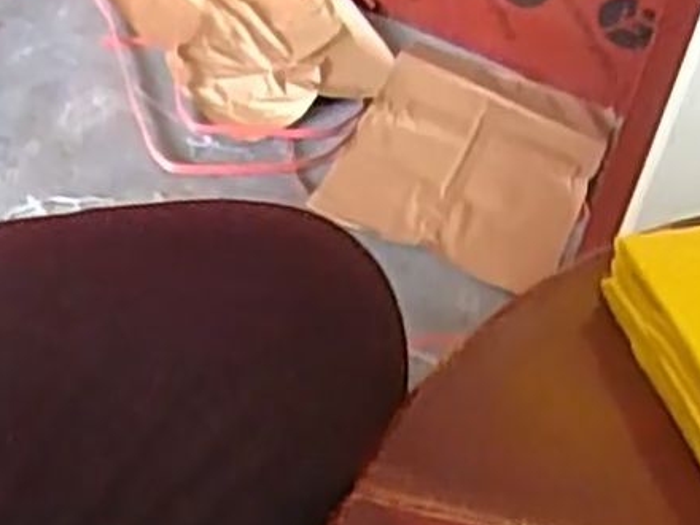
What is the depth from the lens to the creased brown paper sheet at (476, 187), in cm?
133.2
